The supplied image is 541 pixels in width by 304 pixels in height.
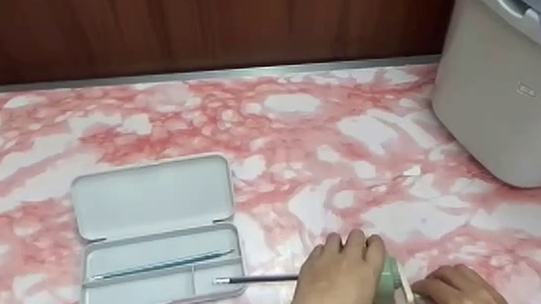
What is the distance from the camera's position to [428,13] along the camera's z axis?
83.2 cm

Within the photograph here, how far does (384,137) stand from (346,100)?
84 mm

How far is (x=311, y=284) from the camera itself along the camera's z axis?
1.815ft

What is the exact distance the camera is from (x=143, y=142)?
0.776 metres

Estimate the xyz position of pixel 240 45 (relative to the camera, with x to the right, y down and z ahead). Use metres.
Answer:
(-0.049, -0.176, 0.846)

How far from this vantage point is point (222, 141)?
0.778 metres

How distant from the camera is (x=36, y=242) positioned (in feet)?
2.264

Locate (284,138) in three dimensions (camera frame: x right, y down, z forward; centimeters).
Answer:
(2.0, -2.1, 78.1)

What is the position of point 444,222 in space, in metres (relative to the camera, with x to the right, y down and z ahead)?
(0.221, 0.086, 0.711)

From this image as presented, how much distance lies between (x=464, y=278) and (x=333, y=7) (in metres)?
0.433

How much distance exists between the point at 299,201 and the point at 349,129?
142 mm

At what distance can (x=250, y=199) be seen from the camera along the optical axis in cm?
72.7

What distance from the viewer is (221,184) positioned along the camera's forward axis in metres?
0.681

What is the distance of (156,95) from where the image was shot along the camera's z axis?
2.712 ft

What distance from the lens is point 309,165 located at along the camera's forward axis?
2.490ft
